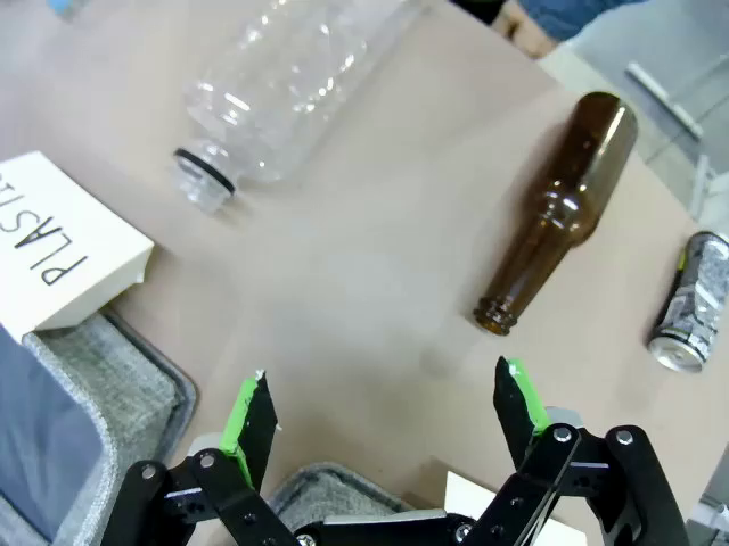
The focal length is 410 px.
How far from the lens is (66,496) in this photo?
21.1 cm

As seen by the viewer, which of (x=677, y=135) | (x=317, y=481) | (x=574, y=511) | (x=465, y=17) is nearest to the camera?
(x=317, y=481)

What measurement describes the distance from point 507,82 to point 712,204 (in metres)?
1.653

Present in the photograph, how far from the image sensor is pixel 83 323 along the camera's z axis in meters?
0.191

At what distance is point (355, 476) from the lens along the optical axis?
0.240 meters

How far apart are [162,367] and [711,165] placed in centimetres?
212.5

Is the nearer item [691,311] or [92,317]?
[92,317]

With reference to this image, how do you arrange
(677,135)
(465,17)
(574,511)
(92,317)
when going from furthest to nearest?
(677,135) → (465,17) → (574,511) → (92,317)

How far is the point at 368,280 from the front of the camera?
257 mm

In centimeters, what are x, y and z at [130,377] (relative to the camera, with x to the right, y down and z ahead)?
(-12.2, 5.0, 18.9)

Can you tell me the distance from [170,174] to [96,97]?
0.102 metres

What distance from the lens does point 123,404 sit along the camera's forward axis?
166 mm

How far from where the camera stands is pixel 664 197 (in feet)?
0.970

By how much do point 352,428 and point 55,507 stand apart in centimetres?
23.4

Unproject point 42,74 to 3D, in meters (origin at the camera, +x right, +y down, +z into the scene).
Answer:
(-0.272, -0.174, 0.242)

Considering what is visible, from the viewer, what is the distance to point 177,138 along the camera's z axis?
25.1 centimetres

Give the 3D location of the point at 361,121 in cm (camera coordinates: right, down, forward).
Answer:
(-0.2, -10.8, 26.7)

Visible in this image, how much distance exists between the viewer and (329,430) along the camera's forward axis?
0.246 metres

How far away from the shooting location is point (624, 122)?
0.239m

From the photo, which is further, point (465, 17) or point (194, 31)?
point (465, 17)

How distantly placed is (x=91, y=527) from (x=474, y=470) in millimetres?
230

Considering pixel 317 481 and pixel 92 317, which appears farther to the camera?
pixel 317 481

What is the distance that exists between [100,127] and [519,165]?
0.307 meters
